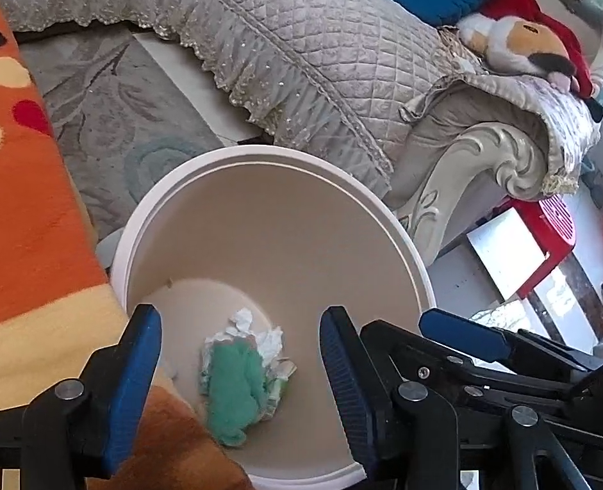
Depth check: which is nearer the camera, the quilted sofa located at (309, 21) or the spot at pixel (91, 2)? That would be the quilted sofa located at (309, 21).
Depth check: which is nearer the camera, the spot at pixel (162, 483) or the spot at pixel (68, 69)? That would be the spot at pixel (162, 483).
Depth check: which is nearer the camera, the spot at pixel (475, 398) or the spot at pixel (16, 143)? That would be the spot at pixel (475, 398).
